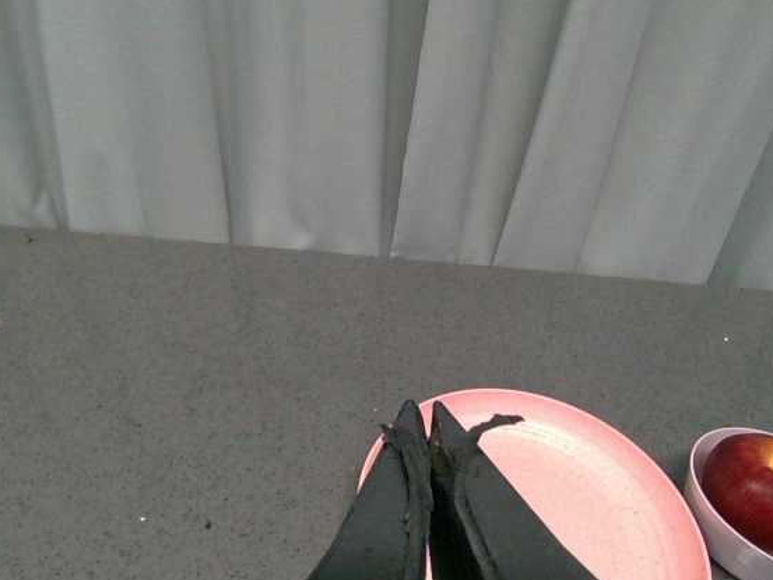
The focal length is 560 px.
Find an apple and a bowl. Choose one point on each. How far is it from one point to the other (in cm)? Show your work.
Apple: pixel (758, 474), depth ≈ 35.5 cm
Bowl: pixel (761, 569), depth ≈ 34.7 cm
Gap across the image ≈ 5.7 cm
Depth gap = 35.5 - 34.7 = 0.8 cm
Straight-line distance = sqrt(gap across the image^2 + depth gap^2) = sqrt(5.7^2 + 0.8^2) = 5.8 cm
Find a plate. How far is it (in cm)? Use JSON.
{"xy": [598, 492], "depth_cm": 40.9}
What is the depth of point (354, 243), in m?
0.677
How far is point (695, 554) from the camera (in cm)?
35.3
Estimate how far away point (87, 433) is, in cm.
43.5
